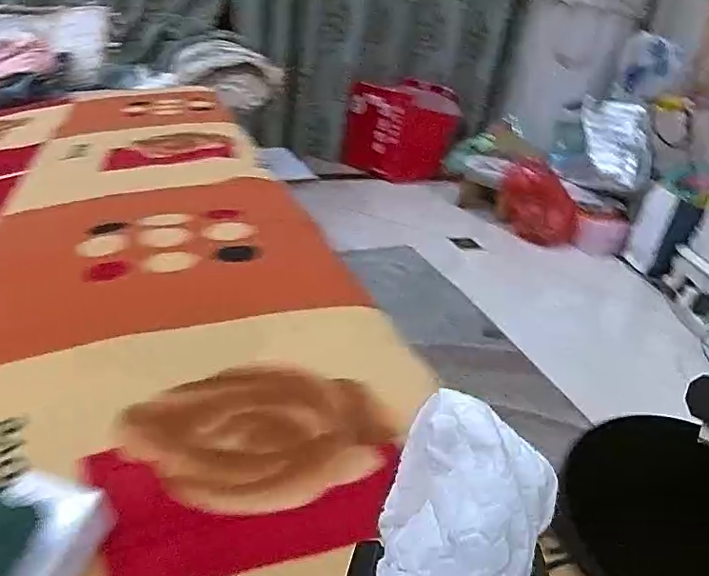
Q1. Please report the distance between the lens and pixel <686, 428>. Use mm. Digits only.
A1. 359

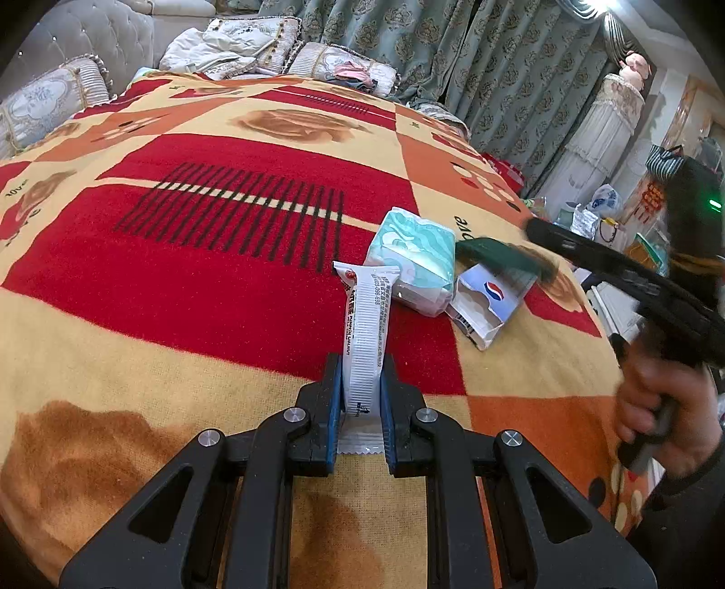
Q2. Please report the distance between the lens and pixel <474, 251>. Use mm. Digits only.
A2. 202

